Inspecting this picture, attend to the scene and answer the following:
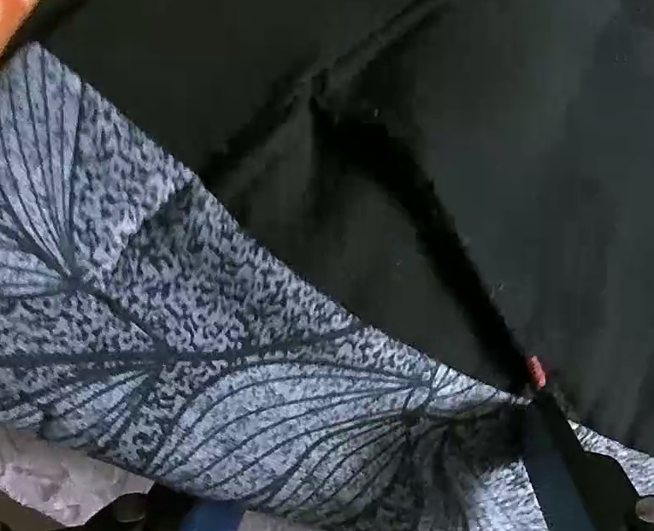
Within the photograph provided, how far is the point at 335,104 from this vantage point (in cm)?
9.1

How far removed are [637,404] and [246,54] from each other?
0.389ft

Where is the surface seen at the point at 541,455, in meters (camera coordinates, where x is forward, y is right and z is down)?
(0.094, 0.042, 0.038)

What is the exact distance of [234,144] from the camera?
0.085 m

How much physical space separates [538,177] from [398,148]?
1.41 inches

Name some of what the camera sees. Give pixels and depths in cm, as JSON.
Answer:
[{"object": "small red tag", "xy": [534, 366], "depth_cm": 10.6}, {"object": "grey-blue leaf-patterned cloth", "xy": [150, 319], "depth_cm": 8.0}]

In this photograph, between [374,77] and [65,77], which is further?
[374,77]

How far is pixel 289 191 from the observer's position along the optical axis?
8.9cm

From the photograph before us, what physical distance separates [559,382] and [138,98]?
0.104 m

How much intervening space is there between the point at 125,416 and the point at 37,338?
19 mm

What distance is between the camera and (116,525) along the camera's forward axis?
76mm

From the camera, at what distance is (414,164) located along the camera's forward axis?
9.5 centimetres

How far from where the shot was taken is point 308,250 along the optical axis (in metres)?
0.090

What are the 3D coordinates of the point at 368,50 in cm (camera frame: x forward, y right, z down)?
(9.4, 0.7, -4.1)

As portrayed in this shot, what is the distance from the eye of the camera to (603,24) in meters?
0.119

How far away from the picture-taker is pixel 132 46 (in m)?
0.081

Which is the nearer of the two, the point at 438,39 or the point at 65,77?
the point at 65,77
